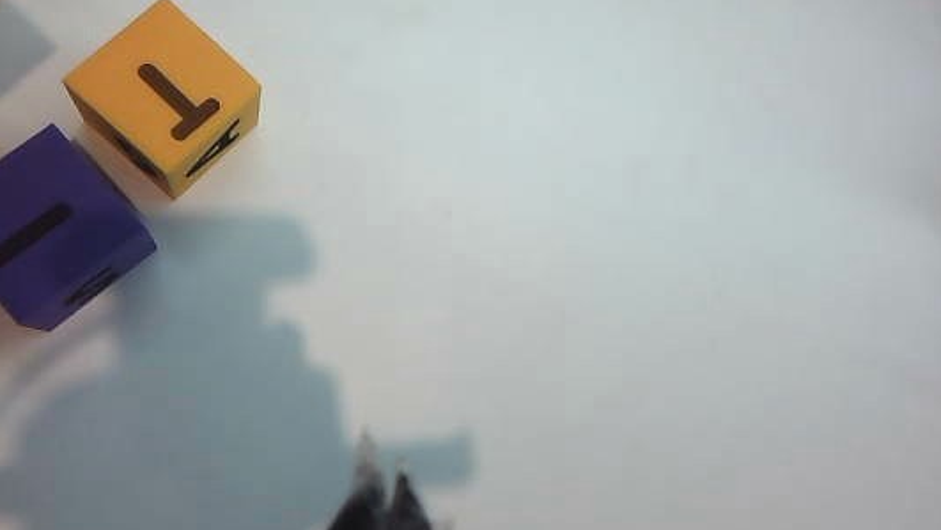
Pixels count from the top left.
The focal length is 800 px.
How far must the jaws travel forward to reach the level of the yellow block @ <162, 89>?
A: 42.8 cm B: 173.6 cm C: 86.1 cm D: 21.2 cm
=> D
The purple block @ <39, 226> is to the right of the end effector, true?
A: Yes B: No
=> B
Relative to the gripper, is the yellow block @ <162, 89> on the left?
A: Yes B: No
=> A
Tell me how much farther the gripper must advance to line up with the purple block @ <39, 226>.
A: 16.7 cm B: 27.4 cm C: 10.1 cm D: 45.2 cm
=> A
